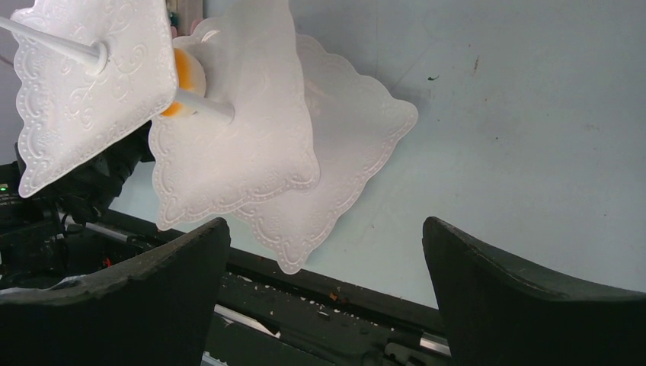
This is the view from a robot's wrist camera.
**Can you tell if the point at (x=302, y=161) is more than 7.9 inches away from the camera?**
yes

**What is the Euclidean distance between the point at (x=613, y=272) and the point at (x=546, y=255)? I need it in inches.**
2.0

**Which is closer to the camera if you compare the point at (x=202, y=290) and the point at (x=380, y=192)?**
point at (x=202, y=290)

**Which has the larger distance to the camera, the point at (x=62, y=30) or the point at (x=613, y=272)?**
point at (x=613, y=272)

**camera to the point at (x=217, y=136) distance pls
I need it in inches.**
12.6

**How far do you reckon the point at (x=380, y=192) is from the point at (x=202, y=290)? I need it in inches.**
11.4

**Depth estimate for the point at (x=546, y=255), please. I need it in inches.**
12.3

